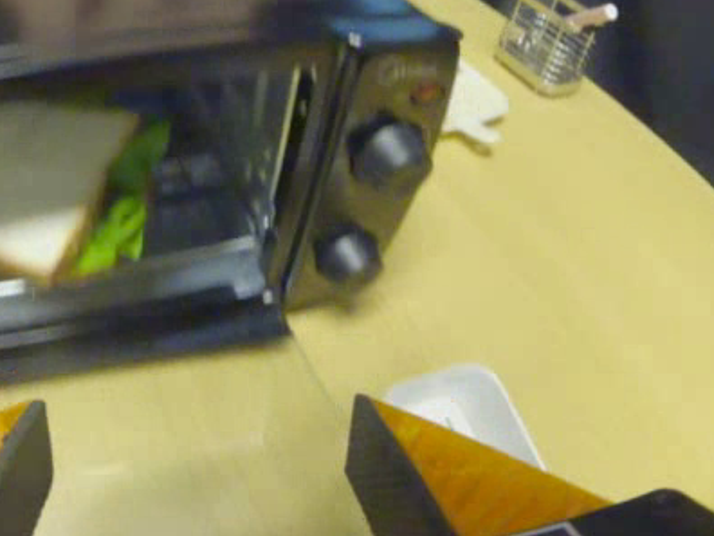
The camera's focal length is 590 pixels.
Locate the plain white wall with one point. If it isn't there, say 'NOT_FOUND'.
NOT_FOUND
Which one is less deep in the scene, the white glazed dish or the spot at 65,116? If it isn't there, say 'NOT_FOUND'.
the spot at 65,116
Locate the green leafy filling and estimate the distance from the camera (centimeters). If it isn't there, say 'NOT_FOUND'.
116,230, 22.6 cm
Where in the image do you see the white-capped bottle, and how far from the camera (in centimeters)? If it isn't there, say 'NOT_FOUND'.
NOT_FOUND
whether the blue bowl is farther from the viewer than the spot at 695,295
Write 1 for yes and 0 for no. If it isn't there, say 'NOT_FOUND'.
NOT_FOUND
